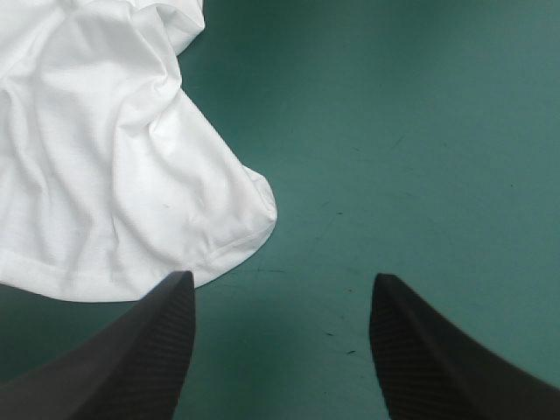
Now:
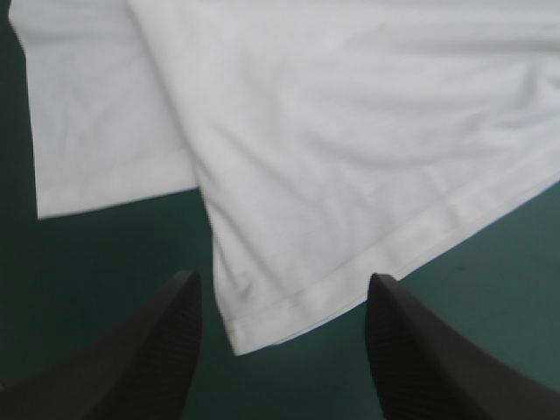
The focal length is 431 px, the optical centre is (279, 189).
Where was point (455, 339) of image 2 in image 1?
on the gripper
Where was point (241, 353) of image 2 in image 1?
hidden
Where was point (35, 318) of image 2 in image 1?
out of view
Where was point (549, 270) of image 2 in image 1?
[393, 201]
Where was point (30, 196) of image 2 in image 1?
out of view
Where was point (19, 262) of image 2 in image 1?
out of view
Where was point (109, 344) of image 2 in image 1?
on the gripper
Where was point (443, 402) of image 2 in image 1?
on the gripper
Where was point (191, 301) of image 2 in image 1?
on the gripper
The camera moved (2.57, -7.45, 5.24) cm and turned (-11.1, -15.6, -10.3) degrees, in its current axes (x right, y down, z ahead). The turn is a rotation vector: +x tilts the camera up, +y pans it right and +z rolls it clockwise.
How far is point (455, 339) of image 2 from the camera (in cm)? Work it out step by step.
Match in image 1: it moves with the camera, so can't triangulate
Depth ≈ 8.5 cm
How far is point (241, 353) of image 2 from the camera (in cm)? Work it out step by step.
Match in image 1: hidden, so can't triangulate
Depth ≈ 26.5 cm
